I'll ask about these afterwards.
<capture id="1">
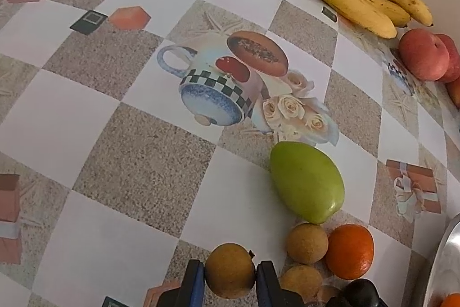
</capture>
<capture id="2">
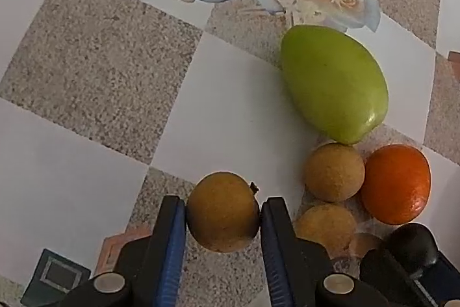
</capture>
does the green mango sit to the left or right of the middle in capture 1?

right

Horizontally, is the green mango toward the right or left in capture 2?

right

